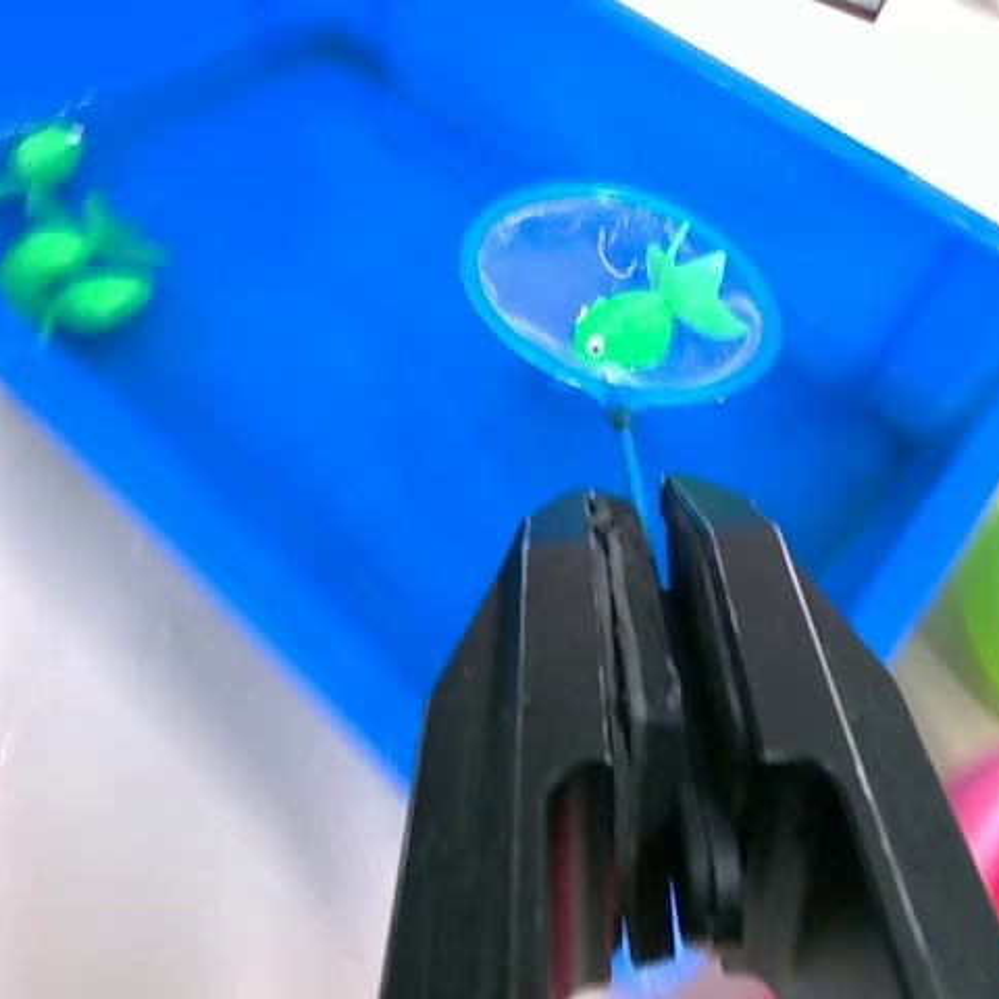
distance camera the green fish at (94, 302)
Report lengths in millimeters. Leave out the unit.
212
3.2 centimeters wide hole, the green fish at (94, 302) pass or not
yep
